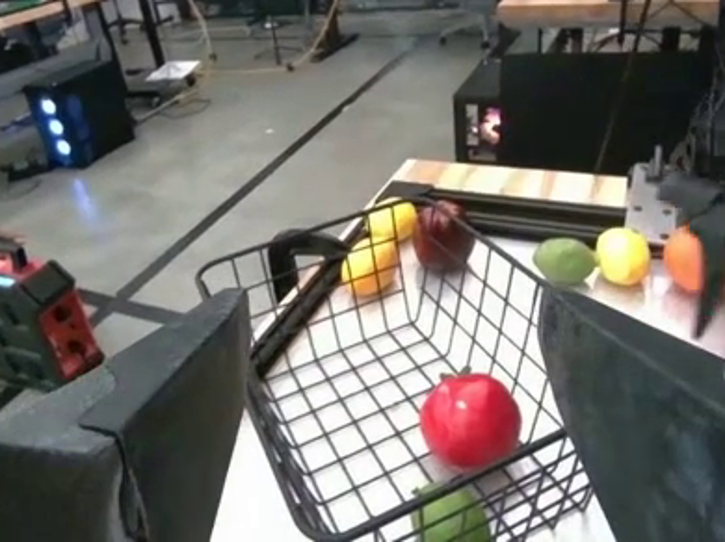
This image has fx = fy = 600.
Can you tell how far the round green pebbled fruit seen at (566, 260) is from the camera? Round it. Say it as you would aloud. sixty centimetres
What's the z-distance of the round yellow fruit seen at (623, 251) from the camera? Round it. Say it as you would aloud. fifty-nine centimetres
How much is the width of the computer tower seen at (79, 97)? Round it. Say it as you would aloud. fifty centimetres
